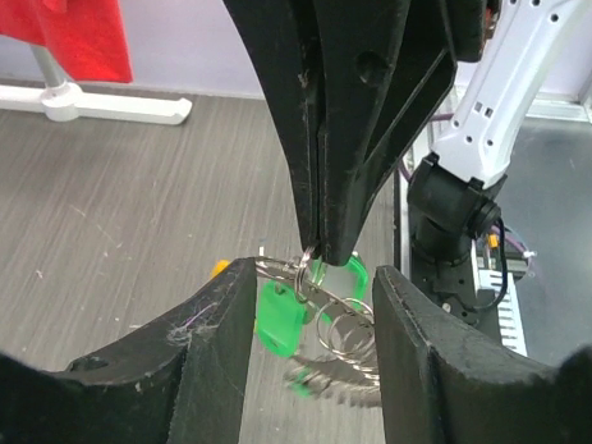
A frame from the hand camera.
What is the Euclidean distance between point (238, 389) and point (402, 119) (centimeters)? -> 10.0
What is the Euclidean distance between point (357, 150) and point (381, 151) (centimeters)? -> 3.2
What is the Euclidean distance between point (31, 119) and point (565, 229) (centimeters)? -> 73.4
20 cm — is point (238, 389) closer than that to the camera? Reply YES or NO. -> YES
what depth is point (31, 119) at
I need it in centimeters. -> 72.0
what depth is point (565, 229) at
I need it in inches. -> 23.6
